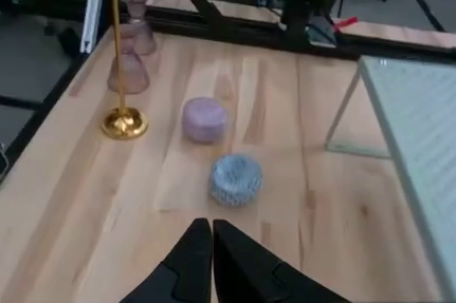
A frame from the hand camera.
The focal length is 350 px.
Input: Width of the blue-and-white patterned holder greater than 2.3 centimeters? Return JSON.
Output: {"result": true}
Input: Tell me the distance from the viewpoint to the blue-and-white patterned holder. Report lengths in cm. Return JSON.
Output: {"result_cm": 39.4}
